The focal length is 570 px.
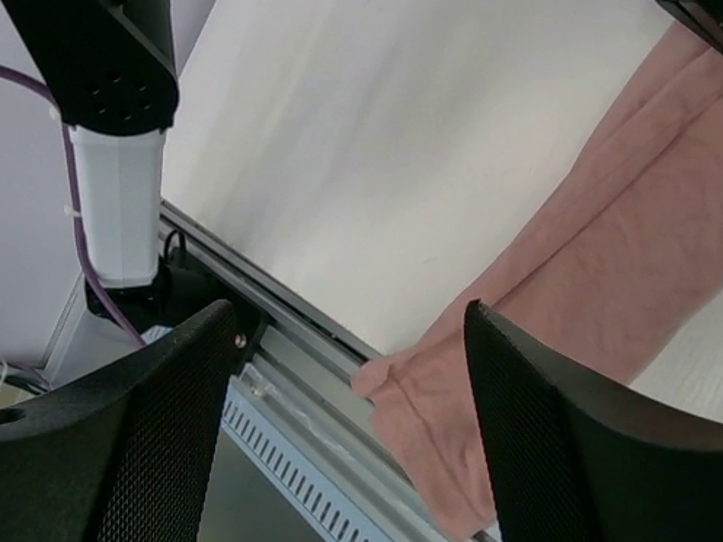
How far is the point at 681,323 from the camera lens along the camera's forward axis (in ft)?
1.073

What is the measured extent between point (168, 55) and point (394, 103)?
0.263 m

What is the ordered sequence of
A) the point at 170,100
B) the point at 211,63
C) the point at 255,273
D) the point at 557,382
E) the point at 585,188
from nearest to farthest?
the point at 557,382 → the point at 170,100 → the point at 585,188 → the point at 255,273 → the point at 211,63

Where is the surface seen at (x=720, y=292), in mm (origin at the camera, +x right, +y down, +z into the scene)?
(207, 12, 326)

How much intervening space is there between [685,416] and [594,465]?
0.018 metres

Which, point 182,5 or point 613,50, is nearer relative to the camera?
point 613,50

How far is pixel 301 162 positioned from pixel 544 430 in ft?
1.682

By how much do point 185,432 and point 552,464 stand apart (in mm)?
66

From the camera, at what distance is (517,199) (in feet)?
1.373

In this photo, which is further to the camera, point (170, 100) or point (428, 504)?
point (428, 504)

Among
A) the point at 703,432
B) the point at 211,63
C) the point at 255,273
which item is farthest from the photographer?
the point at 211,63

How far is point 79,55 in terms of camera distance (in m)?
0.270

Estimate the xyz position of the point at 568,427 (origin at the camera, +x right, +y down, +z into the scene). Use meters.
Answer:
(0.029, 0.022, 0.082)

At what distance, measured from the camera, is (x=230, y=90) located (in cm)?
69.2

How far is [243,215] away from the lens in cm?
61.7

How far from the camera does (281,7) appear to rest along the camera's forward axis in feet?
2.175

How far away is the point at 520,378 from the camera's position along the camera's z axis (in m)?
0.105

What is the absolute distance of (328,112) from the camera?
1.869ft

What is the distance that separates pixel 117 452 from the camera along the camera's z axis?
79 mm

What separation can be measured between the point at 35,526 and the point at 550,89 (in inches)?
17.07

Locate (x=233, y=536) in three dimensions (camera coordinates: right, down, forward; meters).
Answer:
(-0.111, 0.231, 0.500)

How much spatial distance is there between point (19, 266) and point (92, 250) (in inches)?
15.91

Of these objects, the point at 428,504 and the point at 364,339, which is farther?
the point at 364,339
